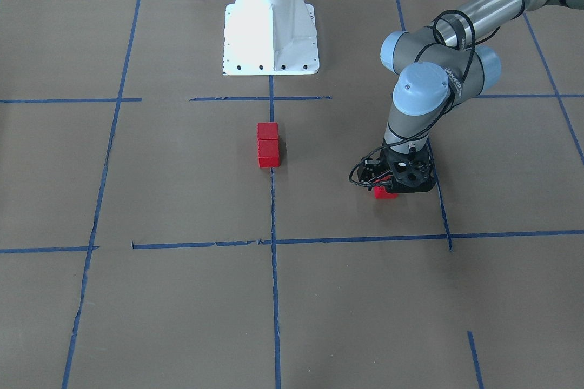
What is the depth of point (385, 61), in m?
0.739
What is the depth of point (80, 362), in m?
0.723
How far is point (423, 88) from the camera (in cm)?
55.1
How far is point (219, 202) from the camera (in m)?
0.872
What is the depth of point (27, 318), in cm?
75.1
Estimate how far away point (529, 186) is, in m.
0.922
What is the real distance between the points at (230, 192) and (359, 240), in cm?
32.0
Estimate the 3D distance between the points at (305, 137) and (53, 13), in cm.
82.8
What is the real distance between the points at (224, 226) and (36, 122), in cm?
55.6
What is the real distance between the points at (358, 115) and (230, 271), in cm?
51.5
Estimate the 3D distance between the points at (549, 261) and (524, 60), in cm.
60.3
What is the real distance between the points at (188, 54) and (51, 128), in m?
0.402
